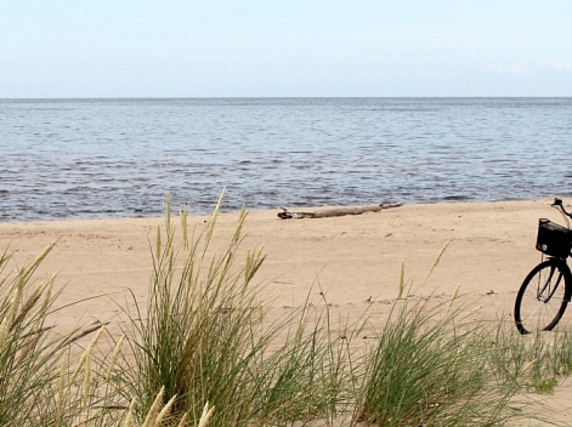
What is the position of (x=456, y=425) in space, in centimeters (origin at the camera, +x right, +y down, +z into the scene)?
(82, 103, 419)

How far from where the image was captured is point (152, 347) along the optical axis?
3.64 meters

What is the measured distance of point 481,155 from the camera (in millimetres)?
37728

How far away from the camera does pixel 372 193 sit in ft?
79.5

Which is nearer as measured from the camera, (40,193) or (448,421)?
(448,421)

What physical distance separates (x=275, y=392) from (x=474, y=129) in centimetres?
6257

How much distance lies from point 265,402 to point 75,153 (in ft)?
111

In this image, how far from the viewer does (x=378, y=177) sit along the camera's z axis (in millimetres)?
28323

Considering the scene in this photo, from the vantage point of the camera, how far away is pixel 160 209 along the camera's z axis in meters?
20.2

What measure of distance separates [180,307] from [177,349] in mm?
462

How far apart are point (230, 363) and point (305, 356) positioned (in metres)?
1.15

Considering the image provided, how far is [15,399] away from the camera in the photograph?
249 cm

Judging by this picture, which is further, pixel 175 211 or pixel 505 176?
pixel 505 176

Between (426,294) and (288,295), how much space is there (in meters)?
1.72

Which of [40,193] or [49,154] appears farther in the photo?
[49,154]

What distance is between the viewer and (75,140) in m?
46.2

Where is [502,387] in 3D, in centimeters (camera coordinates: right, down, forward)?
(119, 96, 476)

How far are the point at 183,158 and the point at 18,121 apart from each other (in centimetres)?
4446

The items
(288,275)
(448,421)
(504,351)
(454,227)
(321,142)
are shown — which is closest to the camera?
(448,421)

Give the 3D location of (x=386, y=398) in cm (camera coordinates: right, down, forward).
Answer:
(48, 87, 407)

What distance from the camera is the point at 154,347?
358 centimetres

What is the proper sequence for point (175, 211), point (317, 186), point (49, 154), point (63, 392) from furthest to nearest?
point (49, 154) > point (317, 186) > point (175, 211) > point (63, 392)

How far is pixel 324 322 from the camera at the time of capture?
8277mm
